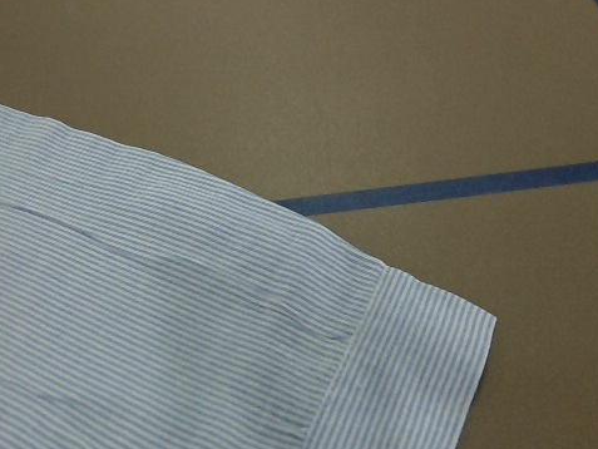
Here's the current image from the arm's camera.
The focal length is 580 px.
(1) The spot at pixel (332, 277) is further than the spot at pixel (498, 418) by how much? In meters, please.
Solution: The front-to-back separation from the spot at pixel (498, 418) back to the spot at pixel (332, 277) is 0.034 metres.
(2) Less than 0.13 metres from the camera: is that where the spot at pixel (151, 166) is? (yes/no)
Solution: No
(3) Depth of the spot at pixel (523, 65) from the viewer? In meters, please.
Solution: The spot at pixel (523, 65) is at a depth of 0.292 metres.
